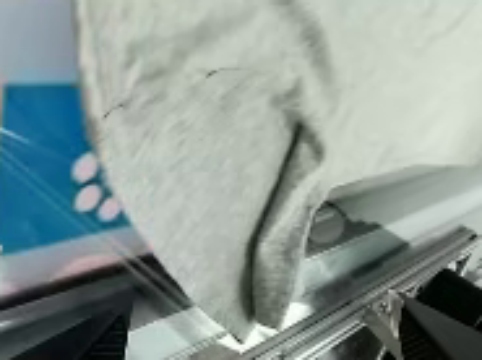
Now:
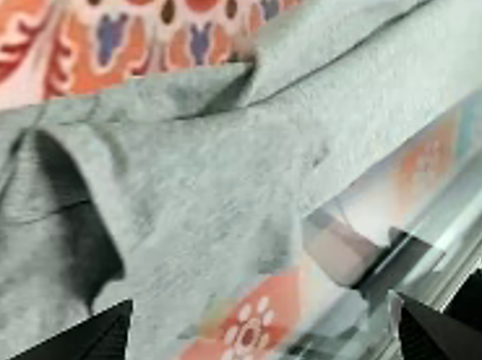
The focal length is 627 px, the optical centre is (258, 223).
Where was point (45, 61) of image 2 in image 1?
out of view
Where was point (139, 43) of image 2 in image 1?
out of view
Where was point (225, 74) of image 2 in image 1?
out of view
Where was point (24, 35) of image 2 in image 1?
out of view
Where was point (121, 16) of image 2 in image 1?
out of view
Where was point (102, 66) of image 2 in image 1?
out of view
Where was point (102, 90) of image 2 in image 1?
out of view
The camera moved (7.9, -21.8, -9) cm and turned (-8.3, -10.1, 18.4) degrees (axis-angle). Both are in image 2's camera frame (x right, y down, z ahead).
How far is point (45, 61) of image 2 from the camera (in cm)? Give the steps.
Same point in image 1: out of view, so can't triangulate
Depth by eye ≈ 25.9 cm
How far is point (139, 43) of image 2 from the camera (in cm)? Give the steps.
Same point in image 1: out of view, so can't triangulate
Depth by eye ≈ 29.5 cm
